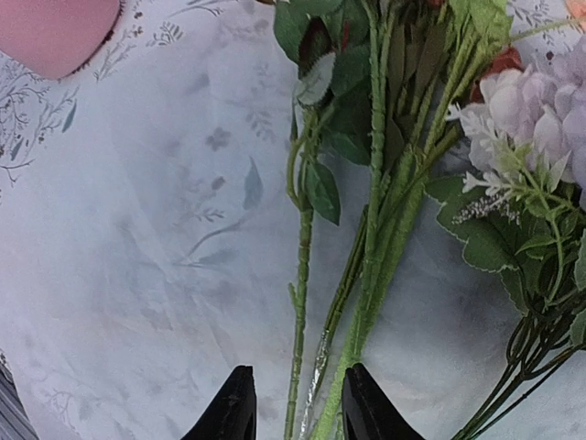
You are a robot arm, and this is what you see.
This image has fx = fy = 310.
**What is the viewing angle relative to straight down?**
15 degrees

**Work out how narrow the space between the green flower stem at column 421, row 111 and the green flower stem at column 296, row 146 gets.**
0.05 m

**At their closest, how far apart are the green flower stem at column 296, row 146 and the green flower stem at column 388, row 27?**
0.04 m

